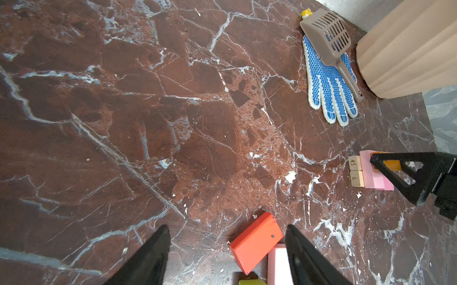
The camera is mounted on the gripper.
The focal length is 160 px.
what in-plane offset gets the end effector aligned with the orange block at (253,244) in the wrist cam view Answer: Right 0.029 m, then down 0.086 m
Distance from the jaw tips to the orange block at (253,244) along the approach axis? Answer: 0.048 m
